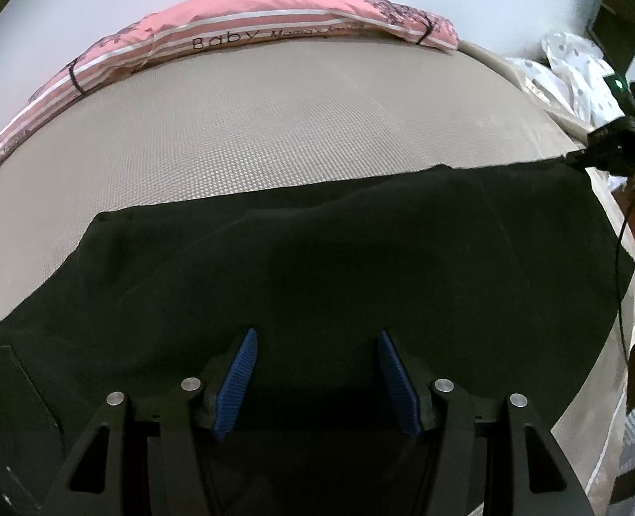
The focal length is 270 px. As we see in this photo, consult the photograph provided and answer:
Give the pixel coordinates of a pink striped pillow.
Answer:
[227,32]

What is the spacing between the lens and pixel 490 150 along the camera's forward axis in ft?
0.750

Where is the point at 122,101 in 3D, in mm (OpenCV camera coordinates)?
(-240, -194, 225)

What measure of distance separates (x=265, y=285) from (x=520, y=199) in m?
0.207

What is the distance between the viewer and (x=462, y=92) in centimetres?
28.7

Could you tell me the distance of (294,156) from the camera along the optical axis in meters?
0.191

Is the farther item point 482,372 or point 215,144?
point 215,144

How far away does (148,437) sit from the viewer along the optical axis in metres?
0.060

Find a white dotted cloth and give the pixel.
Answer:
(577, 67)

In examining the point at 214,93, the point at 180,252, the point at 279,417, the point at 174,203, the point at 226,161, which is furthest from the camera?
the point at 214,93

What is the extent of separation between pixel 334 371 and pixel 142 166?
20.7cm

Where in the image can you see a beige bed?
(271, 132)

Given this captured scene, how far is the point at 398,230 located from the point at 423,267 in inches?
0.98

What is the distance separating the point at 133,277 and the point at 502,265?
225 mm

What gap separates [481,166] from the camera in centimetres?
19.8

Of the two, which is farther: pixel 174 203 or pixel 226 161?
pixel 226 161

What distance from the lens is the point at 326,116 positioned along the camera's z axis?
0.217 m

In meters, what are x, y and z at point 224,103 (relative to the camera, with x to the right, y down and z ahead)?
(-0.089, -0.150, 0.219)

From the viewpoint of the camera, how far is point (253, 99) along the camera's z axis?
22.4cm

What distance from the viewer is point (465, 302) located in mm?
134
